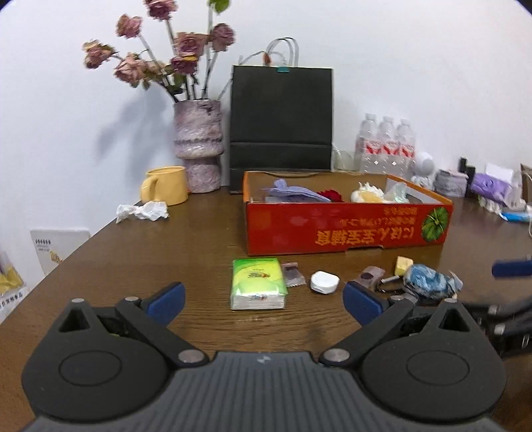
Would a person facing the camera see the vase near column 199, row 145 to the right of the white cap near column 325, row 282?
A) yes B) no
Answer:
A
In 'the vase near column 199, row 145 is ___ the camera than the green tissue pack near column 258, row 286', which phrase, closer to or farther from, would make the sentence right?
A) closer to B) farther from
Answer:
B
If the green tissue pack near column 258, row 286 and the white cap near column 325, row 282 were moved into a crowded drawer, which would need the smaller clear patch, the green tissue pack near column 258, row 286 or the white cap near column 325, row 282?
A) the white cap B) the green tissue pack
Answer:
A
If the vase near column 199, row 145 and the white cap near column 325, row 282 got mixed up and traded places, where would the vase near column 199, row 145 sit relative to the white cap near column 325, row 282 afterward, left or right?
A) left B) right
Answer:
B
